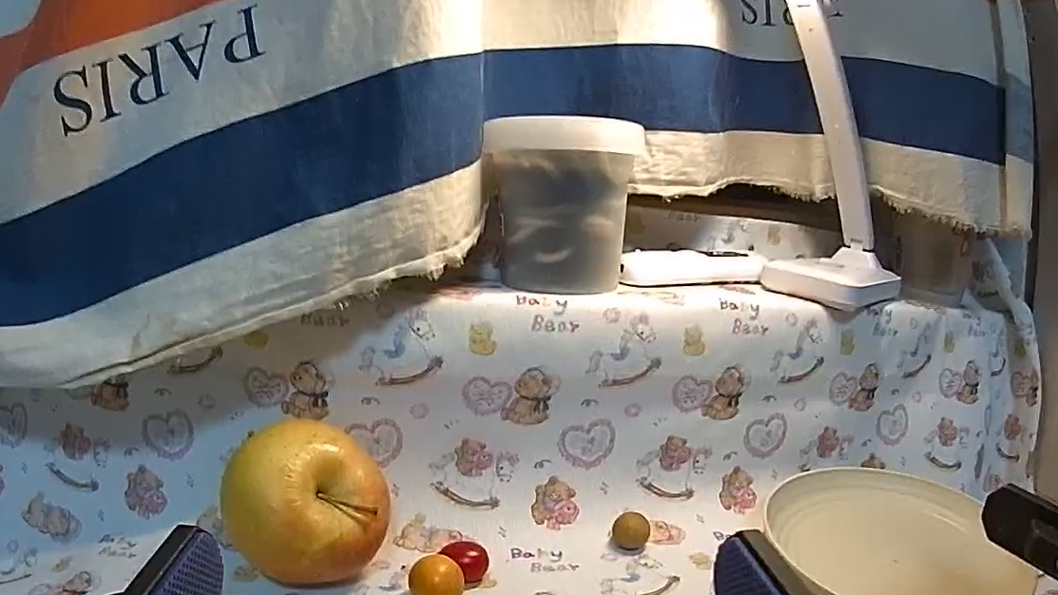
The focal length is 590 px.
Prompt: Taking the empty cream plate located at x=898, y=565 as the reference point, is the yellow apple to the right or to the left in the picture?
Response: left

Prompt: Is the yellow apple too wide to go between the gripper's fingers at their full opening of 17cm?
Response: no

